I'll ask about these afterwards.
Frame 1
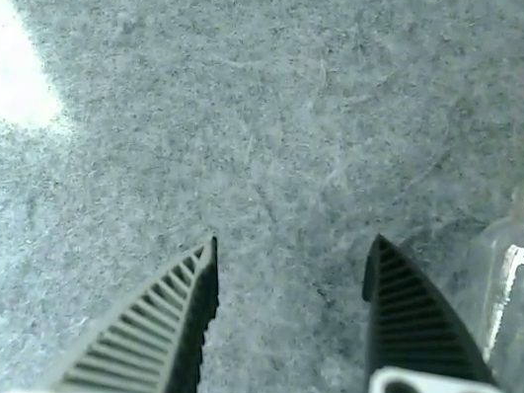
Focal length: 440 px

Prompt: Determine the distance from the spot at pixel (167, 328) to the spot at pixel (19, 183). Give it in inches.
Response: 6 inches.

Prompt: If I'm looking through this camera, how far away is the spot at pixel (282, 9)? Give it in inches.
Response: 9 inches.

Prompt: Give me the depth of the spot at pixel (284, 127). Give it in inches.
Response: 8 inches.

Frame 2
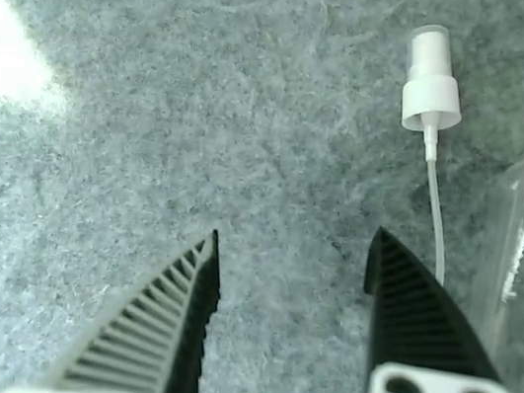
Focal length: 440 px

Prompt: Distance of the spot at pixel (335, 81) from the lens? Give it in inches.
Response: 8 inches.

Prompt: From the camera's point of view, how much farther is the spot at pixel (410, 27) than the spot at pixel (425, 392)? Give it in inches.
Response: 5 inches.

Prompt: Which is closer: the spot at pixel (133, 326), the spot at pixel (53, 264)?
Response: The spot at pixel (133, 326).

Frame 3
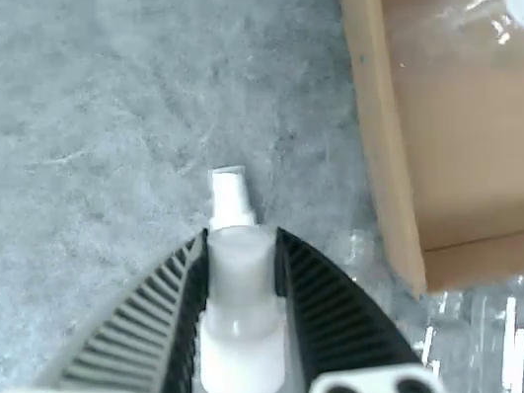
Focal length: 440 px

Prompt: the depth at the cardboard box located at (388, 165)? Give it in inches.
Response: 7 inches.

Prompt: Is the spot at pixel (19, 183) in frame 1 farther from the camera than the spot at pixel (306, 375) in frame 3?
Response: Yes.

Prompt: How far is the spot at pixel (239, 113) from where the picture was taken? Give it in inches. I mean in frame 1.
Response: 8 inches.

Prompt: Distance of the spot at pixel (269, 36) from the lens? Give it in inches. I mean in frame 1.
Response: 9 inches.

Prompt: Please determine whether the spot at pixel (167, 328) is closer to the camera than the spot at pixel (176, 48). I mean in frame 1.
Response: Yes.

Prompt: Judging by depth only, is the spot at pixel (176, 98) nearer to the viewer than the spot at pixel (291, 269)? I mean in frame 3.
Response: No.

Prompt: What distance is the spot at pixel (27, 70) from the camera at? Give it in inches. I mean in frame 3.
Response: 9 inches.

